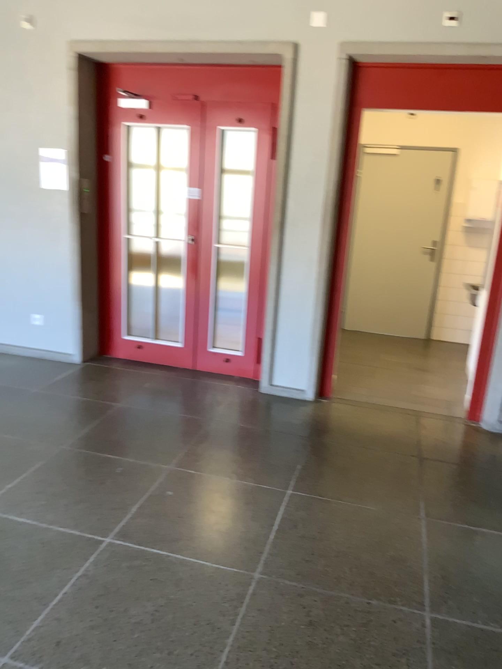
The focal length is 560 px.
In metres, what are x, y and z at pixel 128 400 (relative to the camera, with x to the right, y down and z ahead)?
(-0.87, 0.52, 3.99)

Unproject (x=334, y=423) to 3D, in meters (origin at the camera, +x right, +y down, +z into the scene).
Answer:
(0.58, 0.66, 3.83)

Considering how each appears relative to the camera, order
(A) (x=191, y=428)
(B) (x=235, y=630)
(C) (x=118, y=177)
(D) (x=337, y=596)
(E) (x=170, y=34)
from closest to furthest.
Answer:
(B) (x=235, y=630) → (D) (x=337, y=596) → (A) (x=191, y=428) → (E) (x=170, y=34) → (C) (x=118, y=177)

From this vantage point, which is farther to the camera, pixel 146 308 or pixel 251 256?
pixel 146 308

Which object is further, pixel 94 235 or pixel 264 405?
pixel 94 235

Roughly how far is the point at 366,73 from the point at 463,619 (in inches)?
126

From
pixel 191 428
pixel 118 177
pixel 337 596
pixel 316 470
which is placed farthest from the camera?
pixel 118 177

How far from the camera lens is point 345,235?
4051 mm

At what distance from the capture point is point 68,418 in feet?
11.9

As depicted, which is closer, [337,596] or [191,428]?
[337,596]

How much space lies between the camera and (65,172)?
4.40 metres

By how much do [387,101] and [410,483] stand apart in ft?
8.03

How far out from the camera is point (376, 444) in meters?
3.55

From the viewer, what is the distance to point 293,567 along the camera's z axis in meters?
2.34

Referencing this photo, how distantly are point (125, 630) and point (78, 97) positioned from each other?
3.71 m

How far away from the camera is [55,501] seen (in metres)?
2.70

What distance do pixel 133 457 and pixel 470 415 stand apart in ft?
7.54

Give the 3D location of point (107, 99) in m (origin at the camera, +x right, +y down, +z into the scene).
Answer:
(-1.12, -1.79, 4.39)

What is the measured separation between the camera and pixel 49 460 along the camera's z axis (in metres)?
3.09

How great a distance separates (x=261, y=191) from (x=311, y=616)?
9.95 feet

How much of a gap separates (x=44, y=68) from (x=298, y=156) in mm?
2088

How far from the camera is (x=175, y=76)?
4238 millimetres

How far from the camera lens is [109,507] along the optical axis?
2684mm
